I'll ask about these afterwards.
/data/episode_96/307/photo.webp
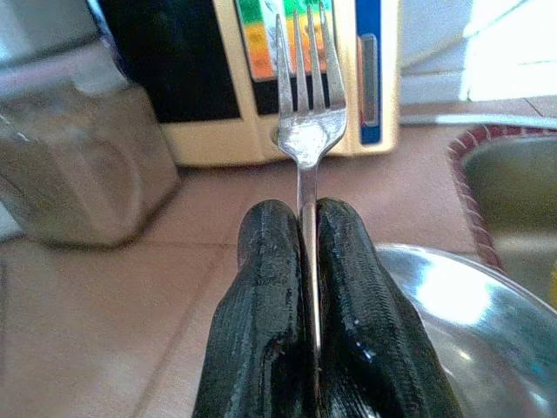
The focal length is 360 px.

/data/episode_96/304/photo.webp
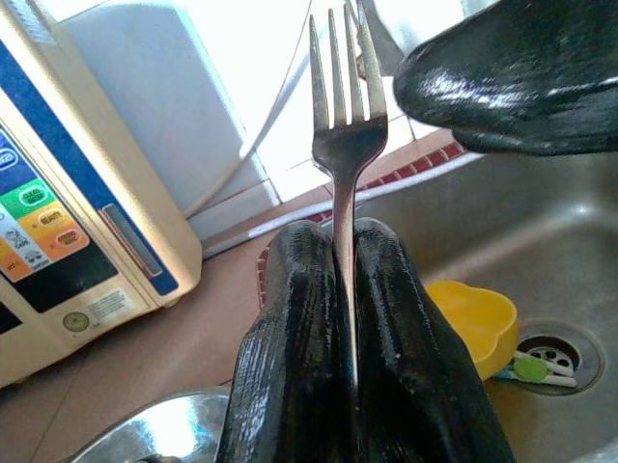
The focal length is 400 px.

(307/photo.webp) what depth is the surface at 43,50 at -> 23.7 centimeters
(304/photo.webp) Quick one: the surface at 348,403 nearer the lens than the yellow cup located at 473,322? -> yes
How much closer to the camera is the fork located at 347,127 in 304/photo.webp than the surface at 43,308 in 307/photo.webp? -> 13.6 centimeters
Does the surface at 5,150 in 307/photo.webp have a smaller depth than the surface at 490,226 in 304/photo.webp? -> yes
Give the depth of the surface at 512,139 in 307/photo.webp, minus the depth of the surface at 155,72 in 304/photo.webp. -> -6.7 centimeters
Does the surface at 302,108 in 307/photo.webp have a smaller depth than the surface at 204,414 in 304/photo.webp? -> yes
